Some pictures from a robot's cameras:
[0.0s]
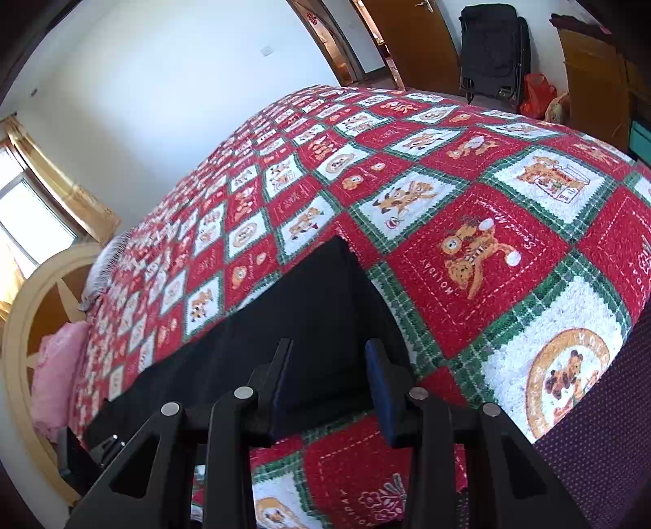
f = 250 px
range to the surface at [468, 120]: 24 cm
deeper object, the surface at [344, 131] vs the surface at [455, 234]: the surface at [344, 131]
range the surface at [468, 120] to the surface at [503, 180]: 18 cm
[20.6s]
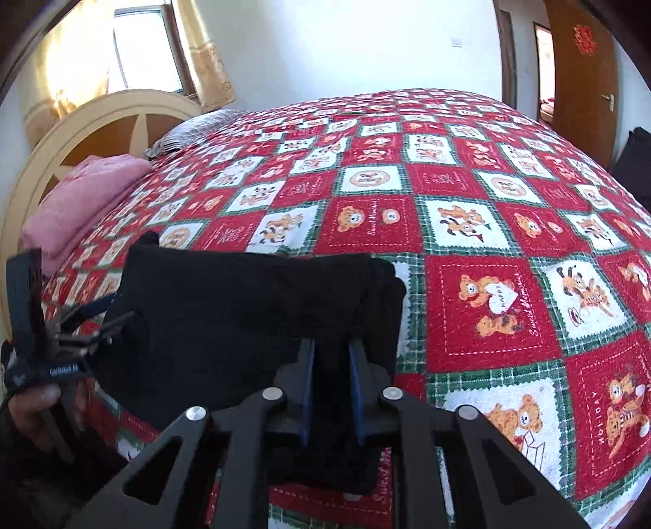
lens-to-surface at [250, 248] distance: 25 cm
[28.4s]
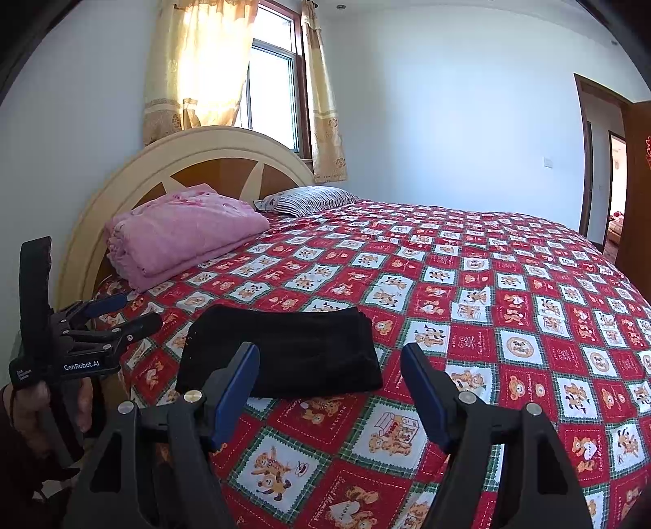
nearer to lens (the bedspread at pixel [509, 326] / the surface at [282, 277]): the bedspread at pixel [509, 326]
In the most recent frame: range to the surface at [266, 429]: 25 cm
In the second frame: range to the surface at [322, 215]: 26 cm
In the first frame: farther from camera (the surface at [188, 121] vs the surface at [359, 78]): the surface at [359, 78]
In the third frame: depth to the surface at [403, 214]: 120 cm
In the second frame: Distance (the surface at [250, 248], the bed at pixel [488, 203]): 27 cm
